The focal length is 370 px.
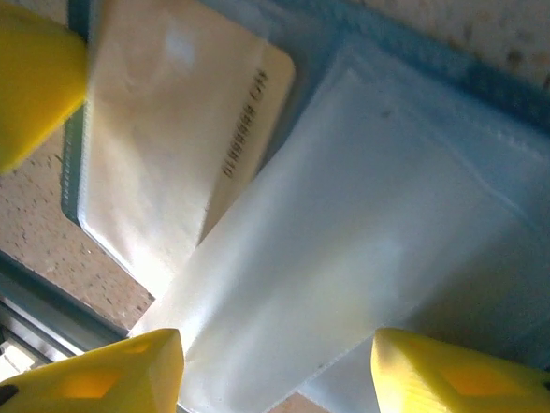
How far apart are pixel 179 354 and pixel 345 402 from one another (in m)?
0.06

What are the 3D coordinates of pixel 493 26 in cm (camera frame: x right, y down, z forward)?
(3.8, -3.1, 6.3)

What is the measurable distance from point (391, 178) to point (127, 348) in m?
0.07

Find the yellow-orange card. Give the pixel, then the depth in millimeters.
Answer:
[172,140], 94 millimeters

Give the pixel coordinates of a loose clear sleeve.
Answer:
[346, 234]

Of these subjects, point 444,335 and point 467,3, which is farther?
point 444,335

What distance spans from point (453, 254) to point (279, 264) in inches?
1.59

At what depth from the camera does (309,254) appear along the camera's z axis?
9.0 centimetres

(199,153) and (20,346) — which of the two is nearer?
(199,153)

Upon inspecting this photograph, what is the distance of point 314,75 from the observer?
7.1 cm

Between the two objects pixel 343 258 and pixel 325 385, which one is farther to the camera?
pixel 325 385

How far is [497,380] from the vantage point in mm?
65

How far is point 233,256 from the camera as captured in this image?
9.8 centimetres

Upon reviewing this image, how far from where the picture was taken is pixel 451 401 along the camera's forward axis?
0.06 metres

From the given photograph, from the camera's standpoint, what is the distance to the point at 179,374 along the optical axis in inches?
3.56

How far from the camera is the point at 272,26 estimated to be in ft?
0.23

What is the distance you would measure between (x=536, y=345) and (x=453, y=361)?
23 mm

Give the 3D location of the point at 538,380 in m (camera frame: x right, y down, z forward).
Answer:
(0.046, 0.030, 0.063)

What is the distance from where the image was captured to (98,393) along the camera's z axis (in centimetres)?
7.1
